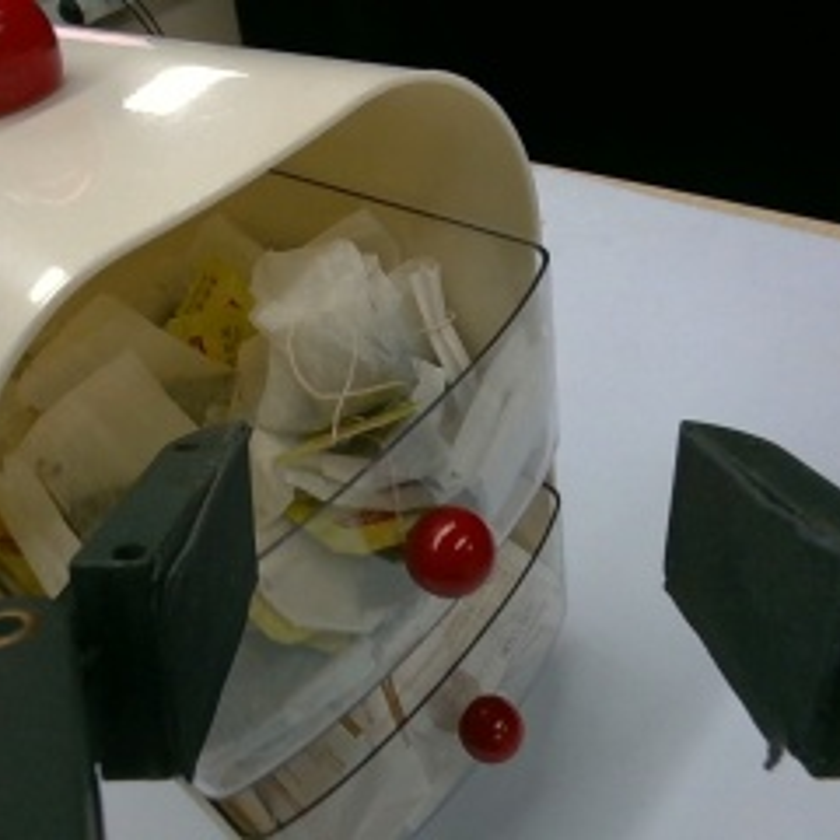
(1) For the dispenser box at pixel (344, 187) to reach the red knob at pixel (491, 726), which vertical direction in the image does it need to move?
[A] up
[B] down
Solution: [B]
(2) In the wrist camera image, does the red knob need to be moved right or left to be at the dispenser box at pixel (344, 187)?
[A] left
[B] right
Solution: [A]
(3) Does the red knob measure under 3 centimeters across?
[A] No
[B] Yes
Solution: [B]
